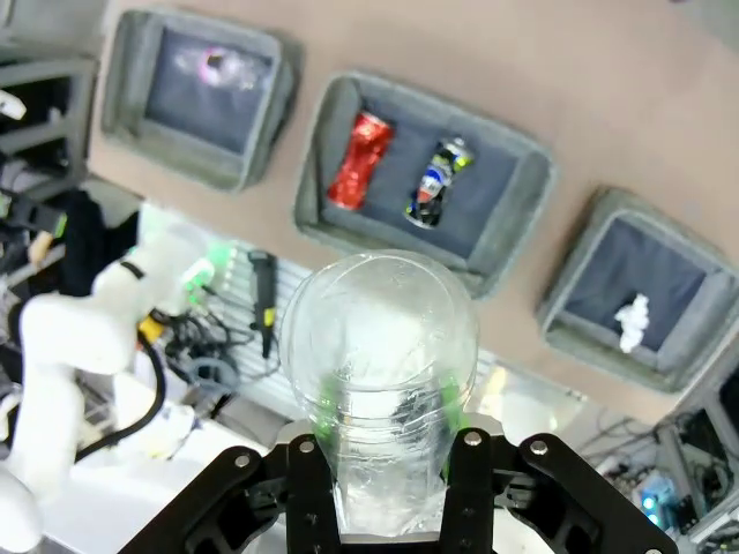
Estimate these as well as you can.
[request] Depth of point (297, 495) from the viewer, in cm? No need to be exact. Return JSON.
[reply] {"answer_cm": 9}
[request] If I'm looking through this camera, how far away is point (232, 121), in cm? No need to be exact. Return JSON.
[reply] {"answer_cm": 57}
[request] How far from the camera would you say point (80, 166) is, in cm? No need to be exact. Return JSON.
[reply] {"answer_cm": 159}
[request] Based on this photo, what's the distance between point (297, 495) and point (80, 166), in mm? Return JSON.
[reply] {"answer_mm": 2078}
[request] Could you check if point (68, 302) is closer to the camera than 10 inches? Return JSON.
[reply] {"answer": false}
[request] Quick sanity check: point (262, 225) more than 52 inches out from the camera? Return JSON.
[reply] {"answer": false}
